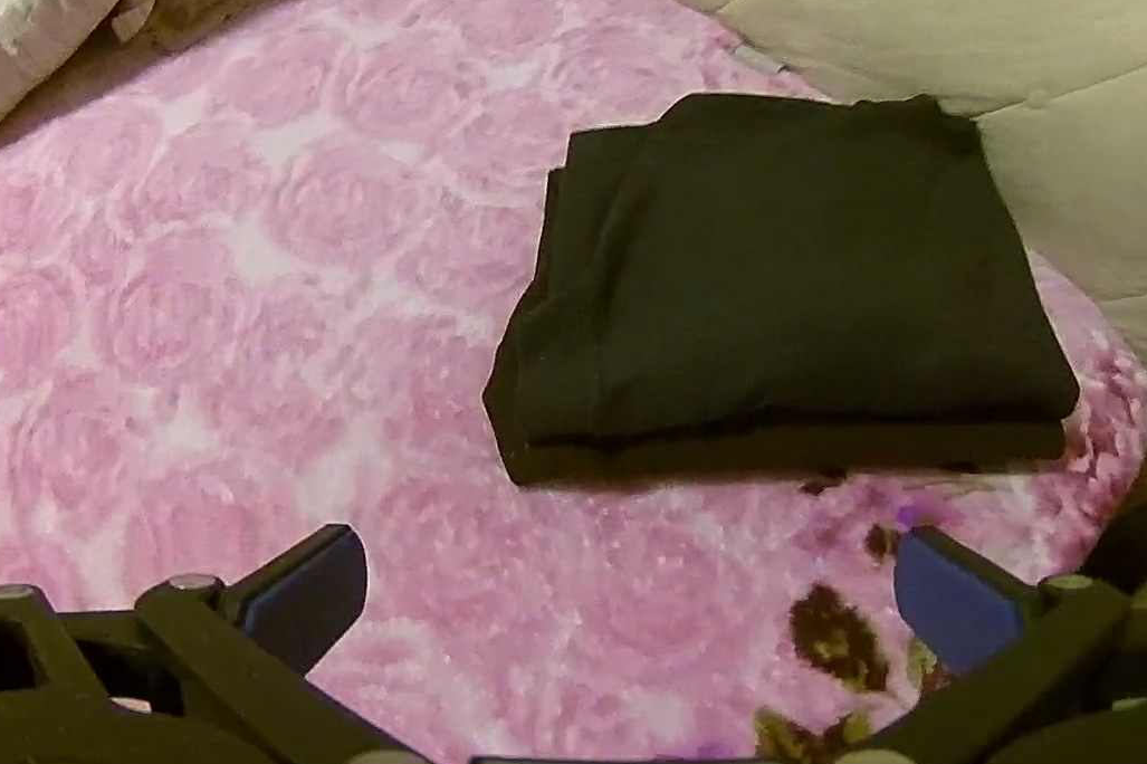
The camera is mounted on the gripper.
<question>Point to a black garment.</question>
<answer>(777, 290)</answer>
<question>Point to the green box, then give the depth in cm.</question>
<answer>I'd need a view that shows the green box, and this one doesn't.</answer>
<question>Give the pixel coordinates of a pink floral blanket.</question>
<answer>(124, 335)</answer>
